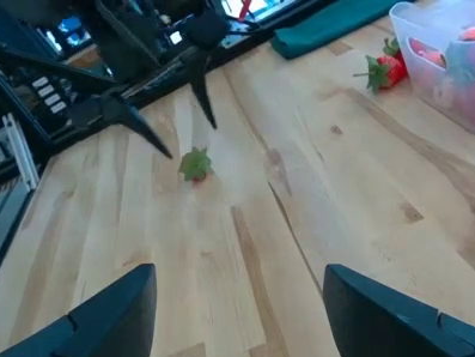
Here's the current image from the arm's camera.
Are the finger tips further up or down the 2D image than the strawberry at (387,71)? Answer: down
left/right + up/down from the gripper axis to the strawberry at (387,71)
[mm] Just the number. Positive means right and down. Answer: (162, -55)
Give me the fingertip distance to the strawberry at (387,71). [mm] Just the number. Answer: 366
